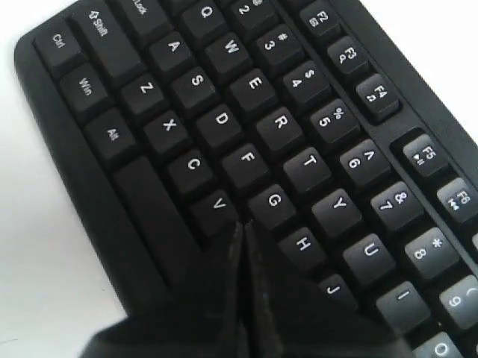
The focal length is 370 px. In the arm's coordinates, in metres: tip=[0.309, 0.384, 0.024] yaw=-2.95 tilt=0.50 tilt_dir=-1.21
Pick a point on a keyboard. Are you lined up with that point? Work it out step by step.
Keyboard: pixel (191, 117)
Spot straight below the gripper: (245, 261)
Gap right in the image ~ -0.023 m
Gap up in the image ~ 0.055 m
Image right, in the arm's axes = (cos(yaw), sin(yaw)) = (cos(-2.95), sin(-2.95)) = (-0.982, -0.190)
Image up, in the arm's axes = (-sin(yaw), cos(yaw)) = (0.190, -0.982)
Move = gap right * image right + gap up * image up = -0.023 * (-0.982, -0.190) + 0.055 * (0.190, -0.982) = (0.033, -0.050) m
Goal = tip + move = (0.309, 0.384) + (0.033, -0.050) = (0.342, 0.334) m
Length of the move = sqrt(0.033**2 + (-0.050)**2) = 0.060 m
Lined up (within 0.02 m)? 0.060 >= 0.02, so no
